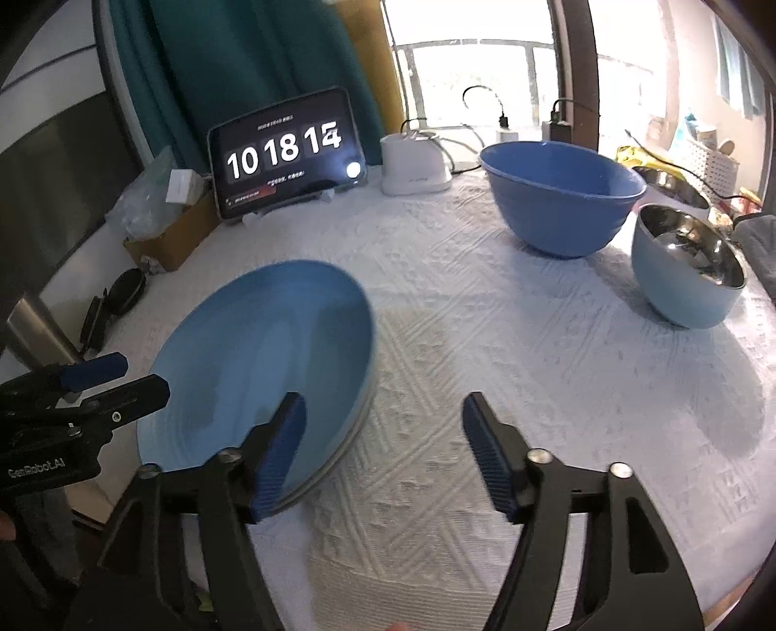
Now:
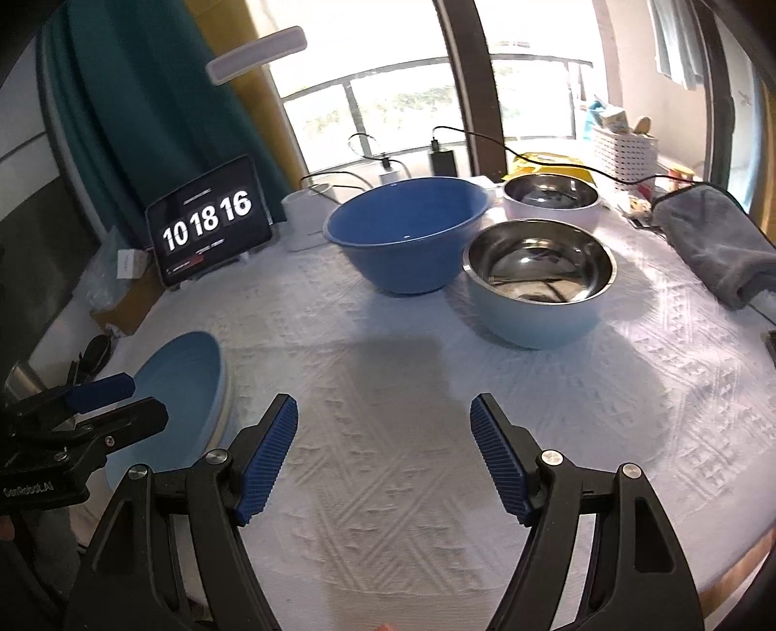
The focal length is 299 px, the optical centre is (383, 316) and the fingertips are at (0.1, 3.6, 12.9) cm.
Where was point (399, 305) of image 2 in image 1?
[544, 265]
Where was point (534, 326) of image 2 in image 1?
[699, 304]
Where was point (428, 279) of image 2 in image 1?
[580, 244]
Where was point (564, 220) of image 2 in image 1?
[698, 218]
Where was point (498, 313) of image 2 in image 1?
[677, 288]
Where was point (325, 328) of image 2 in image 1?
[468, 278]
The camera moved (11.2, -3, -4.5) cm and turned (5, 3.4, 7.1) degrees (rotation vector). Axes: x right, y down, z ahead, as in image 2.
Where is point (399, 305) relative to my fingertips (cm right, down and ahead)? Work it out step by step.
In image 1: (544, 265)
Lens distortion: too large to triangulate
Estimated depth ≈ 29.7 cm
Right of the camera = (x − centre x) × depth ÷ focal length = (399 − 383) × 29.7 ÷ 299 = 1.6 cm
Down from the camera = (y − centre y) × depth ÷ focal length = (305 − 316) × 29.7 ÷ 299 = -1.1 cm
From the fingertips = (right, down, depth) − fingertips = (1.6, -1.1, 29.7) − (0.1, 3.6, 12.9) = (1.5, -4.7, 16.8) cm
Between the fingers? no
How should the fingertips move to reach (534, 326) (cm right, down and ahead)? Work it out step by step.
In image 1: (699, 304)
Lens distortion: too large to triangulate
Estimated depth ≈ 17.4 cm
Right of the camera ≈ 9.6 cm
Down from the camera ≈ 0.6 cm
From the fingertips = (right, down, depth) − fingertips = (9.6, 0.6, 17.4) − (0.1, 3.6, 12.9) = (9.5, -3.0, 4.5) cm
Between the fingers? no
